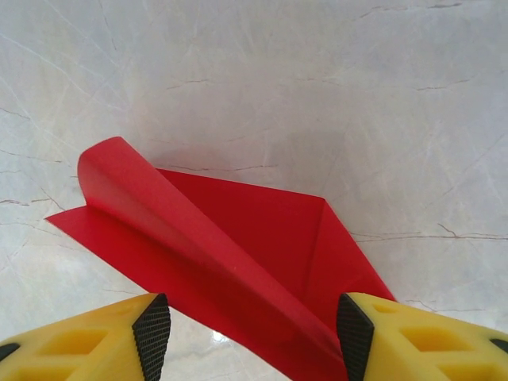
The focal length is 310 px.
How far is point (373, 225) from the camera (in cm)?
11.6
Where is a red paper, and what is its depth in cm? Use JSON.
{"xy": [256, 262], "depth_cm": 12.4}
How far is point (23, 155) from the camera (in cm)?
13.9
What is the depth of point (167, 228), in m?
0.125
